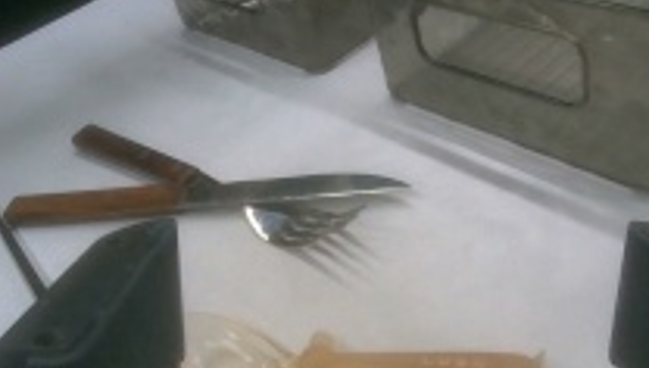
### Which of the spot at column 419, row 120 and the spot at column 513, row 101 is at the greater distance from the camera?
The spot at column 419, row 120, it's more distant.

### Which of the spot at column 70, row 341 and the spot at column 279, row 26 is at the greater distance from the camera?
The spot at column 279, row 26, it's more distant.

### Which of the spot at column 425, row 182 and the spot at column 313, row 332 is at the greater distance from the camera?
The spot at column 425, row 182, it's more distant.

